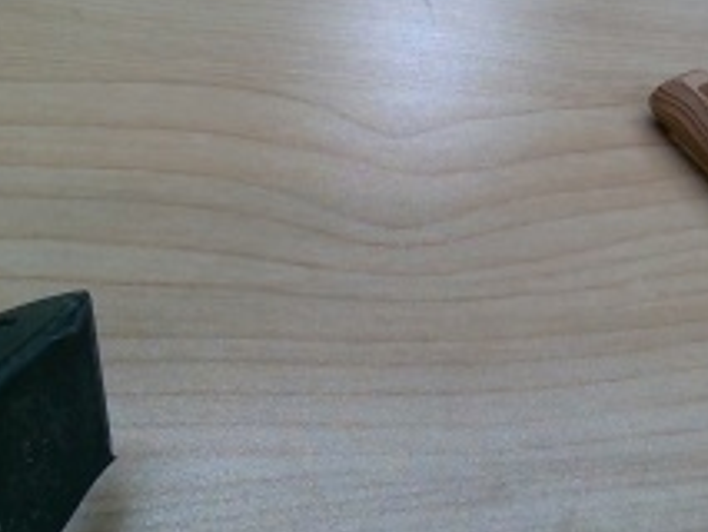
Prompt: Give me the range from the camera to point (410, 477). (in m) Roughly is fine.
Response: 0.11 meters

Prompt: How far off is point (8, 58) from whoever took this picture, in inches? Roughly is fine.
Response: 6 inches

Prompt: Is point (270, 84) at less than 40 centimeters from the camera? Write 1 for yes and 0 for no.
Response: 1

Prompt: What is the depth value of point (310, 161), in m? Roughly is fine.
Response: 0.15 meters

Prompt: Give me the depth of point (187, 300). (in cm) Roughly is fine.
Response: 12 centimeters

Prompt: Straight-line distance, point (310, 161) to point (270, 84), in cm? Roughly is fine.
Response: 2 centimeters

